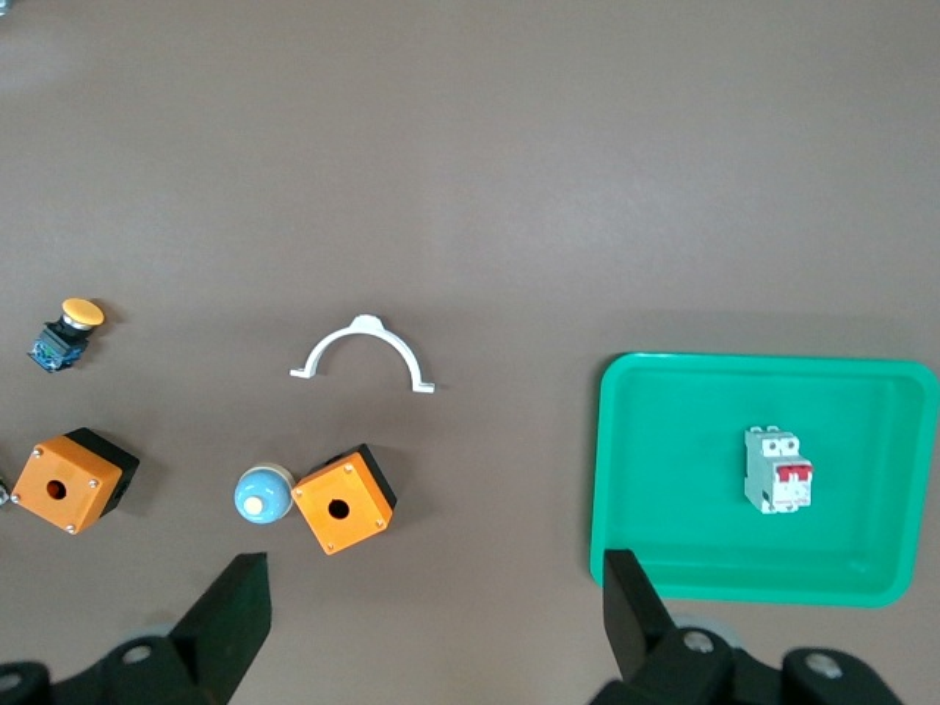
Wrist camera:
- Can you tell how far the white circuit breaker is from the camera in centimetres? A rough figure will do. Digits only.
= 54
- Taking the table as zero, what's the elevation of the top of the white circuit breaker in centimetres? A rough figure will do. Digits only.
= 7
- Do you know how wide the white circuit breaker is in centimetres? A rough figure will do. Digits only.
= 7
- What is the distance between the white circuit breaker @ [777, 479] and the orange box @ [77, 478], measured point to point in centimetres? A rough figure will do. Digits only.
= 70
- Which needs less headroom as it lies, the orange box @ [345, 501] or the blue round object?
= blue round object
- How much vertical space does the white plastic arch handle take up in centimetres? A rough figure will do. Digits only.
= 2
